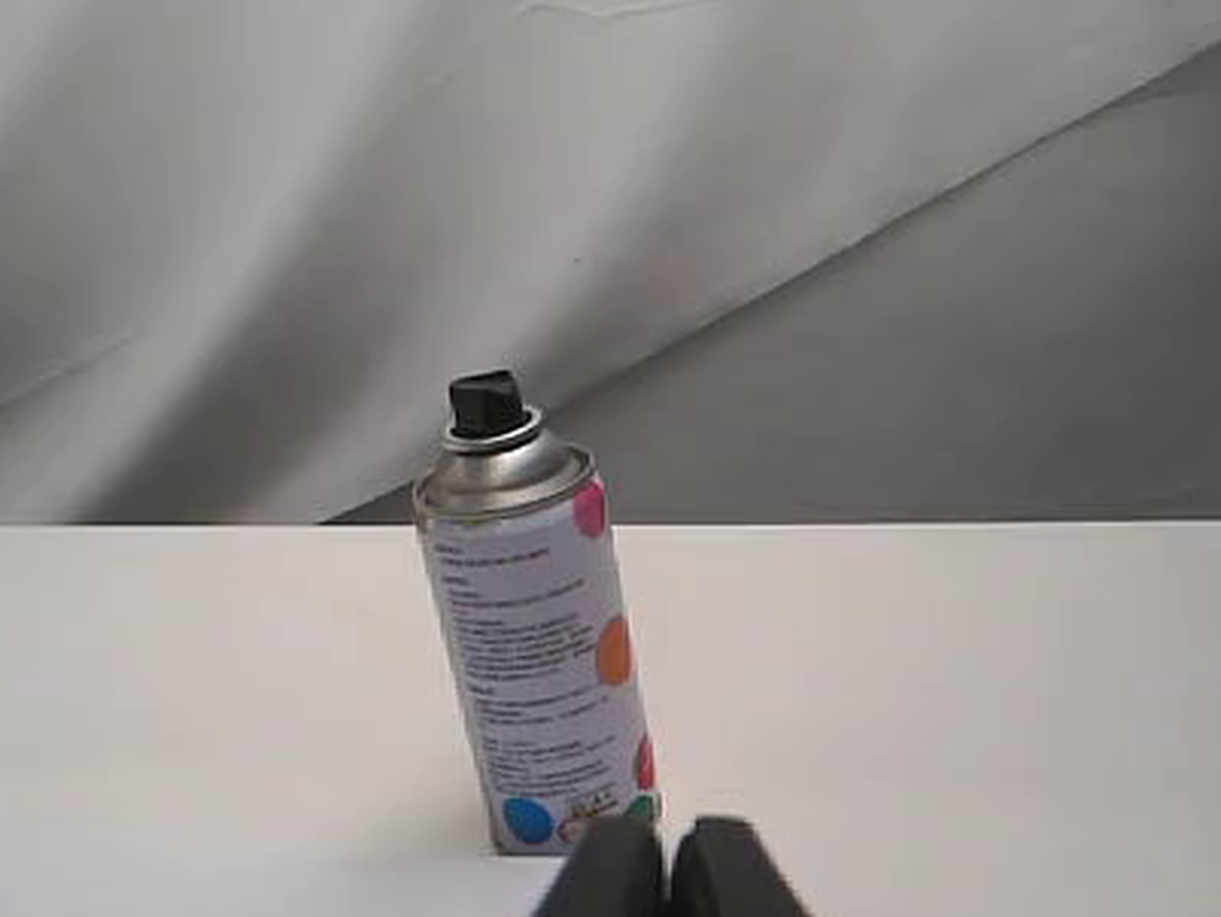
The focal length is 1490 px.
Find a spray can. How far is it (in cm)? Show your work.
Location: (533, 663)
Endpoints: (440, 629), (619, 596)
Size in the image = sqrt((619 - 440)^2 + (629 - 596)^2) = 182 px
Physical size ≈ 5.8 cm
Distance from the camera = focal length * physical size / size in the image = 1490 * 5.8 / 182 = 47.5 cm
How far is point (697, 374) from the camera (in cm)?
99.2
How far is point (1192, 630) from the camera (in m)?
0.580
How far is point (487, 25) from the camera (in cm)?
91.2
